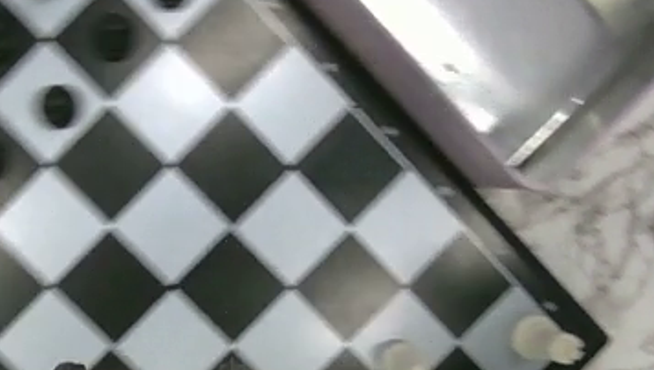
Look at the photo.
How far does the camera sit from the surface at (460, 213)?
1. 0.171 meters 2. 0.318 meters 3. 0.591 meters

2. 0.318 meters

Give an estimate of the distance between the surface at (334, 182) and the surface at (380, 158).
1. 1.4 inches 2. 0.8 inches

2. 0.8 inches

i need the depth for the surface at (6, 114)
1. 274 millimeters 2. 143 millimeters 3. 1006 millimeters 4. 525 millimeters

1. 274 millimeters

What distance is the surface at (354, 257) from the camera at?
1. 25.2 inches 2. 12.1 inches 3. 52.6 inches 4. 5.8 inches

2. 12.1 inches

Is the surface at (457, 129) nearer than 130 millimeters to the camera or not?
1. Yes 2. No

2. No

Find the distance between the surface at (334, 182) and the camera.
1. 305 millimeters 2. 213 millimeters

1. 305 millimeters

